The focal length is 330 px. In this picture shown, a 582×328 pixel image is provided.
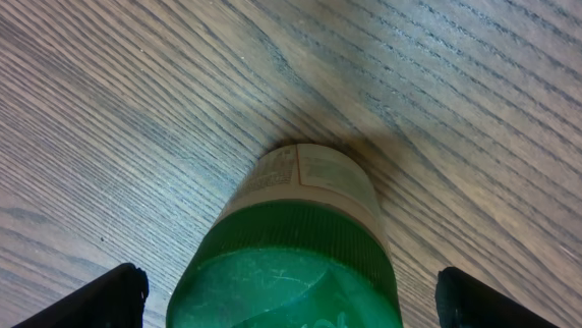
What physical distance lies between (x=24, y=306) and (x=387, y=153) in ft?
0.829

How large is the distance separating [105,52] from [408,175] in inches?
6.01

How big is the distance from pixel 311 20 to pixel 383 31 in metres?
0.030

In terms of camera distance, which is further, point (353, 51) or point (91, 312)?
point (353, 51)

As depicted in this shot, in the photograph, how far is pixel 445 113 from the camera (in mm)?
143

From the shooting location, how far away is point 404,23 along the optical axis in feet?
0.436

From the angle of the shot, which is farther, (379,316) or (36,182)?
(36,182)

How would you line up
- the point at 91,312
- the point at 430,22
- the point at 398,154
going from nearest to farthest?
the point at 91,312
the point at 430,22
the point at 398,154

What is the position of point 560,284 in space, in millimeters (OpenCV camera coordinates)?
(138, 62, 165)

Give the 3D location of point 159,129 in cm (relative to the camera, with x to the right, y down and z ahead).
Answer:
(-6.5, -1.7, 16.4)

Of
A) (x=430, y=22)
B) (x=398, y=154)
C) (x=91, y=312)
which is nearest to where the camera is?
(x=91, y=312)

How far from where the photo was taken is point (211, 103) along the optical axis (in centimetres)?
15.5

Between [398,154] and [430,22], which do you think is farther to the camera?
[398,154]

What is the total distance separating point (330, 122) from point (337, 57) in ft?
0.094

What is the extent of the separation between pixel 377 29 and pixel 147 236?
161mm

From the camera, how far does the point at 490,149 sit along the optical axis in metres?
0.146

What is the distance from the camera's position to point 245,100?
15.3 centimetres

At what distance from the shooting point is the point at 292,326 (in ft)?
0.254

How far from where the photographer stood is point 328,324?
77 mm

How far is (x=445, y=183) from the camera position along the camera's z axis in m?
0.154

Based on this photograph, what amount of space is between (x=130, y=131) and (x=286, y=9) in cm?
9.6

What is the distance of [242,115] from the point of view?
15.5 centimetres

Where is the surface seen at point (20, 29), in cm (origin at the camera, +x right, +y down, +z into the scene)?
(-12.6, -6.3, 15.4)
